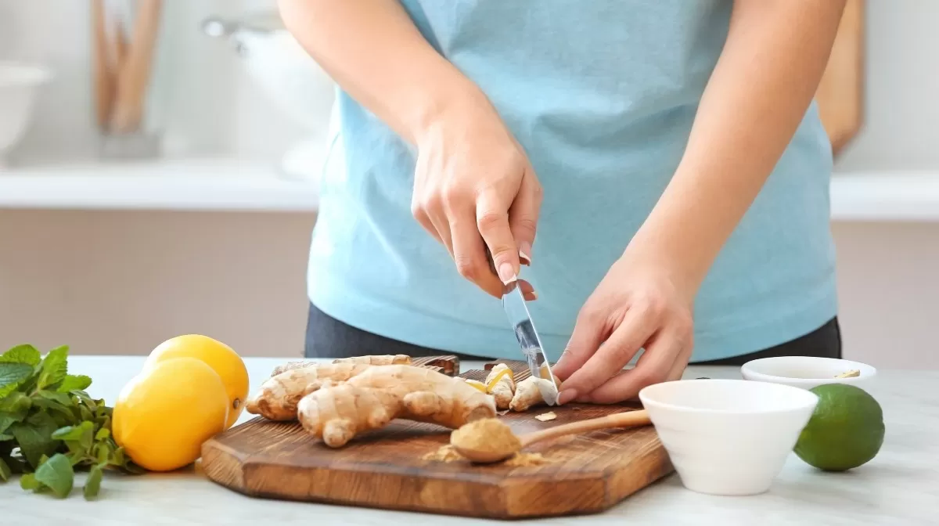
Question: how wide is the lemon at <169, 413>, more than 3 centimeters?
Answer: yes

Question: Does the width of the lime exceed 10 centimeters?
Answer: no

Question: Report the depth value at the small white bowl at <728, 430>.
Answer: 90.6 centimeters

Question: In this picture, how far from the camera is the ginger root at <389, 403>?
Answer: 98.5 centimeters

